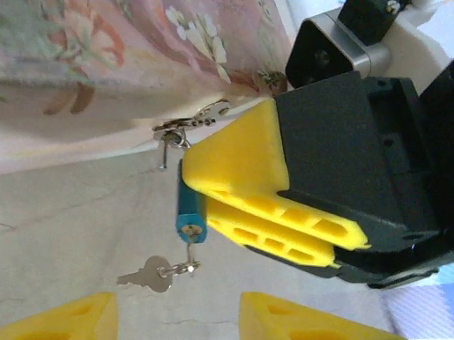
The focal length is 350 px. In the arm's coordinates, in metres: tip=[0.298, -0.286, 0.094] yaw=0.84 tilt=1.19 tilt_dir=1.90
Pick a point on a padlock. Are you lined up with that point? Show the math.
Padlock: pixel (188, 203)
Going straight down, the gripper lands at: (29, 328)
Gap right in the image ≈ 0.016 m
Gap up in the image ≈ 0.040 m
Image right, in the arm's axes = (cos(yaw), sin(yaw)) = (cos(0.84), sin(0.84)) = (0.667, 0.745)
Image up, in the arm's axes = (-sin(yaw), cos(yaw)) = (-0.745, 0.667)
Move = gap right × image right + gap up × image up = 0.016 × (0.667, 0.745) + 0.040 × (-0.745, 0.667) = (-0.019, 0.039) m
Target = tip + move = (0.298, -0.286) + (-0.019, 0.039) = (0.279, -0.247) m
Length of the move = √((-0.019)² + 0.039²) = 0.043 m
Lined up (within 0.02 m)? 0.043 ≥ 0.02, so no
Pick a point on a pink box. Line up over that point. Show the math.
Pink box: pixel (31, 38)
Going straight down, the gripper lands at: (29, 328)
Gap right in the image ≈ -0.057 m
Gap up in the image ≈ 0.047 m
Image right, in the arm's axes = (cos(yaw), sin(yaw)) = (cos(0.84), sin(0.84)) = (0.667, 0.745)
Image up, in the arm's axes = (-sin(yaw), cos(yaw)) = (-0.745, 0.667)
Move = gap right × image right + gap up × image up = -0.057 × (0.667, 0.745) + 0.047 × (-0.745, 0.667) = (-0.073, -0.011) m
Target = tip + move = (0.298, -0.286) + (-0.073, -0.011) = (0.225, -0.297) m
Length of the move = √((-0.073)² + (-0.011)²) = 0.074 m
Already lined up (within 0.02 m)? 0.074 ≥ 0.02, so no
